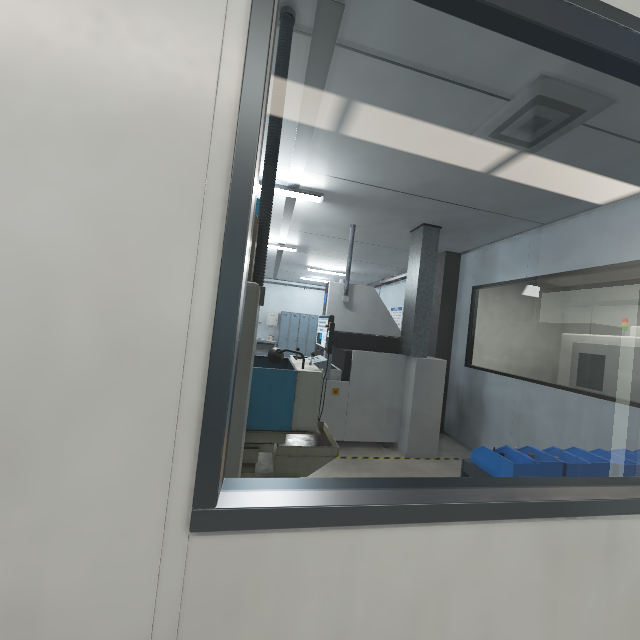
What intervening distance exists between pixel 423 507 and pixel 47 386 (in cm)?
69.4

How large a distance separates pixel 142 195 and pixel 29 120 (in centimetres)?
18.5

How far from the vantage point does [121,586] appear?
438 millimetres

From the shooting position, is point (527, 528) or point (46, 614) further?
point (527, 528)

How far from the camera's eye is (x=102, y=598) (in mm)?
433

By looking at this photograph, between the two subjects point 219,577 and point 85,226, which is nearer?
point 85,226

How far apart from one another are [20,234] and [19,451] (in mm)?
331

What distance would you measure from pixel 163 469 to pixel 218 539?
0.157m

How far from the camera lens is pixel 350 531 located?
0.514 m

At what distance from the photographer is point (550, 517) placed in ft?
1.960

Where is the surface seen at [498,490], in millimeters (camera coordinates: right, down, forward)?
(409, 390, 616)

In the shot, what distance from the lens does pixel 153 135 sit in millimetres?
445

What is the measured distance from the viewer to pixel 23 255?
41.0 cm

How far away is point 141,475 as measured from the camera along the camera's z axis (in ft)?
1.454

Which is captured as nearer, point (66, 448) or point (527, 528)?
point (66, 448)

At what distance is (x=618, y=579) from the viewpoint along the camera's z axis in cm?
64.7

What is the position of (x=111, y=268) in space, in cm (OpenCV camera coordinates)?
(-33.6, -8.3, 43.4)

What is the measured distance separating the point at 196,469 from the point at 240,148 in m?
0.553

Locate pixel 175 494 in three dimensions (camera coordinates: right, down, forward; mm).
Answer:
(-243, 294, 453)

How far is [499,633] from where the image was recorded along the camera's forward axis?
58.1 centimetres

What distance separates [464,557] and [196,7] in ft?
3.787
